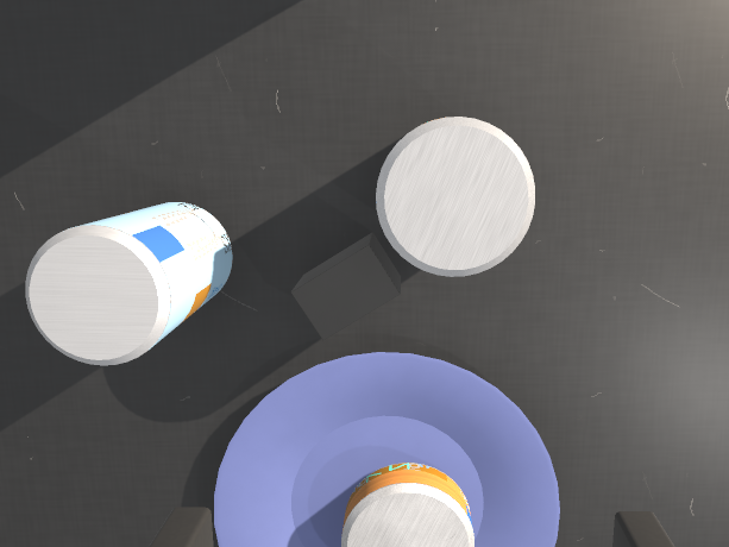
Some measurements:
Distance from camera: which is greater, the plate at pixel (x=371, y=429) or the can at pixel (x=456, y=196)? plate
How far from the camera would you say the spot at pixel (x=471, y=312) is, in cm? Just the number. 42.4
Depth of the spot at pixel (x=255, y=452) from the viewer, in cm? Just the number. 43.6
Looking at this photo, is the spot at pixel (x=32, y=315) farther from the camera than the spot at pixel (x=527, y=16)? No.
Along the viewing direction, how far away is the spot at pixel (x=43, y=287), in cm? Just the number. 30.8
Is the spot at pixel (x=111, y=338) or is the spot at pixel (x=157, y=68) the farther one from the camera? spot at pixel (x=157, y=68)
